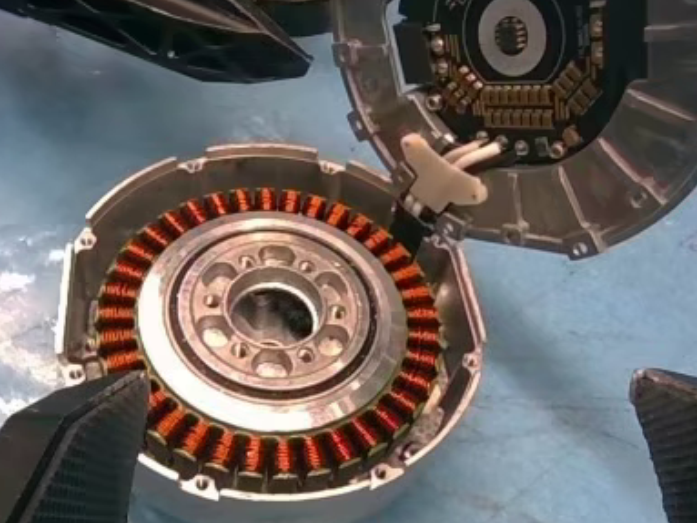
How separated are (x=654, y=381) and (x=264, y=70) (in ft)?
0.48

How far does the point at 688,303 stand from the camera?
219mm

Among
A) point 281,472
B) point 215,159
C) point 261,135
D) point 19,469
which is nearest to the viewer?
point 19,469

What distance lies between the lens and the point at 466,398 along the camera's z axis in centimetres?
15.1

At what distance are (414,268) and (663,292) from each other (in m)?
0.09

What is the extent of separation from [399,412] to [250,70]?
0.360 feet

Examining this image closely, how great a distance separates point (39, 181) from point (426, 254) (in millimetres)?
119

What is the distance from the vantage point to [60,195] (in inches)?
8.34

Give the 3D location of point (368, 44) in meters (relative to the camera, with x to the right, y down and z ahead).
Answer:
(0.005, -0.050, 0.173)

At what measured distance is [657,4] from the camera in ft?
0.42

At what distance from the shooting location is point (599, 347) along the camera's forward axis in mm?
204

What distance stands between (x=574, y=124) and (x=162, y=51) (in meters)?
0.12

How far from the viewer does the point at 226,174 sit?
188 millimetres

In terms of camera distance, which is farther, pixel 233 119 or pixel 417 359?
pixel 233 119

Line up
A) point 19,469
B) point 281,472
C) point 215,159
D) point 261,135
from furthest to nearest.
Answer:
point 261,135 > point 215,159 > point 281,472 > point 19,469

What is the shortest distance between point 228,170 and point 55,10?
73mm

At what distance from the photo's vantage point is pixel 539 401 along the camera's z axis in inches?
7.51

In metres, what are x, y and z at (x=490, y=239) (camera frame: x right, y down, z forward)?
(0.033, -0.005, 0.171)

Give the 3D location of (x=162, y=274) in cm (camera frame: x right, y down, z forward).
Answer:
(-4.3, 0.3, 16.6)

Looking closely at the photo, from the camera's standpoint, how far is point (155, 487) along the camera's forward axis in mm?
139

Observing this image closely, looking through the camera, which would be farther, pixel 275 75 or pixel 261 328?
pixel 275 75

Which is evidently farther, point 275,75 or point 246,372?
point 275,75

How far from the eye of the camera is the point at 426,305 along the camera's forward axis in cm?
17.5
